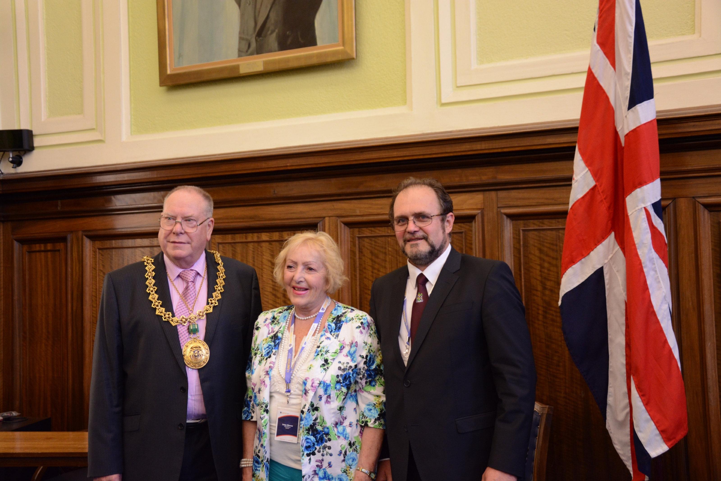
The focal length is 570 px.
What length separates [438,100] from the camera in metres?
3.33

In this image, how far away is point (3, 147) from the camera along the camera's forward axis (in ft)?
13.3

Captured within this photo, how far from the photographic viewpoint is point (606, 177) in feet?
7.84

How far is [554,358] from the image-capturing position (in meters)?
3.05

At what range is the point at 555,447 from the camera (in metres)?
3.01

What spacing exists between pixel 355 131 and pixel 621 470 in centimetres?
235

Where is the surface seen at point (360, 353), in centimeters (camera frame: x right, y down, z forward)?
(0, 46, 234)

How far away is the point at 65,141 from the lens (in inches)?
161

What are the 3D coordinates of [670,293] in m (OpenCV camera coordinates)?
(1.30, 0.22, 2.40)

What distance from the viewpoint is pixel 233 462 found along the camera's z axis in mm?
2479

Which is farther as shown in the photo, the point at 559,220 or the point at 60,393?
the point at 60,393

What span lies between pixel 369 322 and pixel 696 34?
2204 mm

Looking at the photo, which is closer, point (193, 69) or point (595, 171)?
point (595, 171)

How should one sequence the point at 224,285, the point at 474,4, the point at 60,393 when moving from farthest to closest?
1. the point at 60,393
2. the point at 474,4
3. the point at 224,285

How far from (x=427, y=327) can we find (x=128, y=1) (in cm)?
328

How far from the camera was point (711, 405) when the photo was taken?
2773 mm

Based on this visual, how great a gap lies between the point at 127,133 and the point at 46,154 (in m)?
0.67

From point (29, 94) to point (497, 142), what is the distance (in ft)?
11.2

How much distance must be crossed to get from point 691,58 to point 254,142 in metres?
2.49

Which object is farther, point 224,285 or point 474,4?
point 474,4

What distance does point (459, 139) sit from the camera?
3.14 metres

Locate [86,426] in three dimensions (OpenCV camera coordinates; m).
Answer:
(-1.89, 1.29, 3.95)

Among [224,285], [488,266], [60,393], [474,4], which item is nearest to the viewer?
[488,266]
